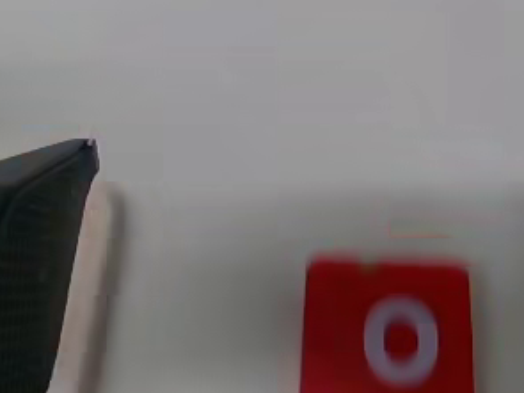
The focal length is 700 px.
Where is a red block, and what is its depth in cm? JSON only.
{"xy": [386, 349], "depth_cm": 13.6}
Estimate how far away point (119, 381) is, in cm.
15.1
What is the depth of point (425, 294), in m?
0.14
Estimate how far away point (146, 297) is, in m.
0.16
